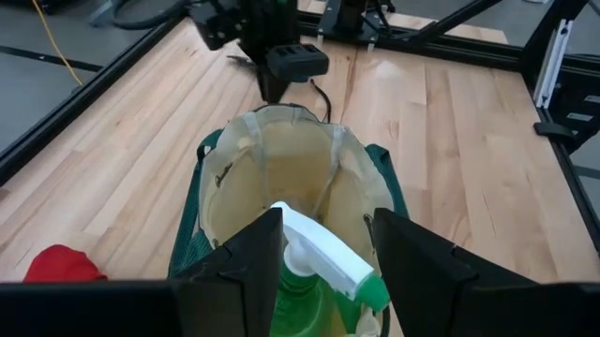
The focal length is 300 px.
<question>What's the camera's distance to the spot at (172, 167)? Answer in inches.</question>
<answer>about 15.9 inches</answer>
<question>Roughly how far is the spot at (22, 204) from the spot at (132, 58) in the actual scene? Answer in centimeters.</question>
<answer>about 31.1 centimeters</answer>
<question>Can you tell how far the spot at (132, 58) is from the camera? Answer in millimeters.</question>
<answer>about 544 millimeters</answer>
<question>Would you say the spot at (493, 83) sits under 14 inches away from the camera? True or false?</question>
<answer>false</answer>
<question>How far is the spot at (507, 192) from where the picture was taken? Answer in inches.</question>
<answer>about 16.3 inches</answer>
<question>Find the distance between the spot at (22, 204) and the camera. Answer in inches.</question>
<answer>about 13.8 inches</answer>
